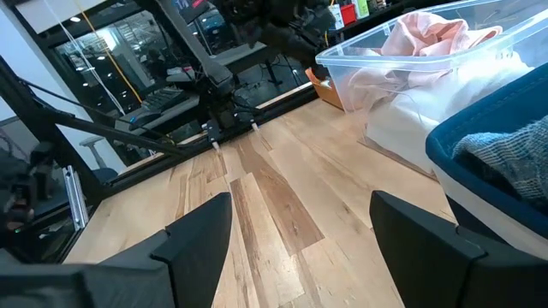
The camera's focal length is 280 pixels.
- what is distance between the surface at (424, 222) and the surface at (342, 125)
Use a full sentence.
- The surface at (424, 222) and the surface at (342, 125) sit about 471 mm from each other.
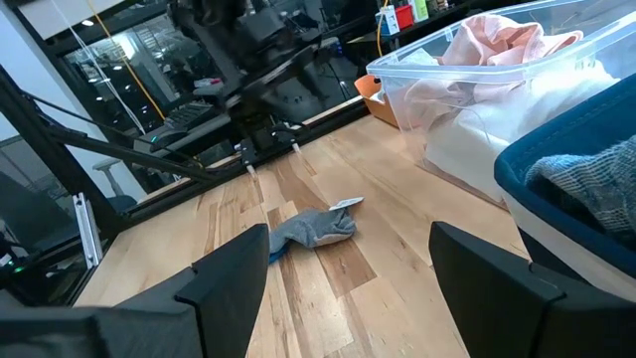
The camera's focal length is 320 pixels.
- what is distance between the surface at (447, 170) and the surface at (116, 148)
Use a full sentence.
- The surface at (447, 170) and the surface at (116, 148) sit about 592 mm from each other.
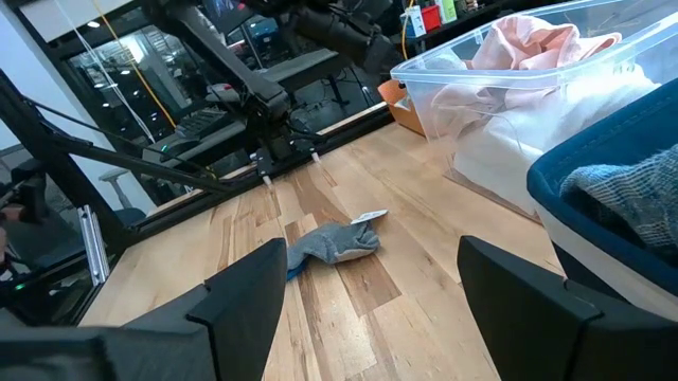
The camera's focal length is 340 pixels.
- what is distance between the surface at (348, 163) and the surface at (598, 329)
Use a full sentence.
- The surface at (348, 163) and the surface at (598, 329) sit about 574 mm from each other.
